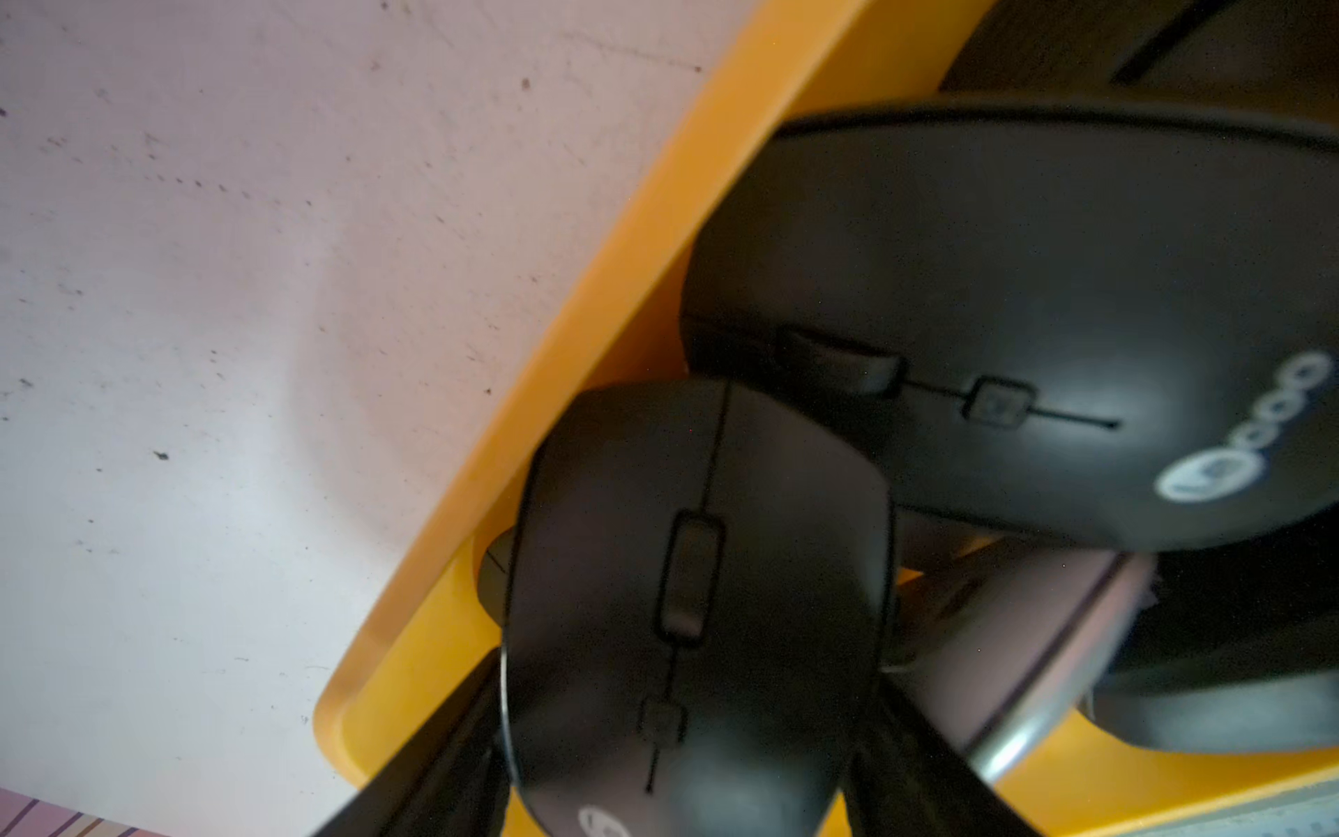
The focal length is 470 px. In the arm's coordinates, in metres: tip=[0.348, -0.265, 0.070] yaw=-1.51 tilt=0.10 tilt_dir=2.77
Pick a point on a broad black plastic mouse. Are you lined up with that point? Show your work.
Broad black plastic mouse: at (699, 582)
Where the gripper would land: (672, 676)
Error right in the picture: about 0.005 m
Error up in the picture: about 0.037 m
Picture right, in the arm's axes = (cos(yaw), sin(yaw)) = (cos(-1.51), sin(-1.51)) = (0.061, -0.998)
Picture up, in the arm's axes = (-sin(yaw), cos(yaw)) = (0.998, 0.061)
Move = error right * picture right + error up * picture up = 0.005 * (0.061, -0.998) + 0.037 * (0.998, 0.061) = (0.037, -0.003) m
Target = tip + move = (0.348, -0.265) + (0.037, -0.003) = (0.385, -0.268) m
Distance to move = sqrt(0.037^2 + (-0.003)^2) = 0.037 m
Lined up (within 0.02 m)? 0.037 >= 0.02, so no
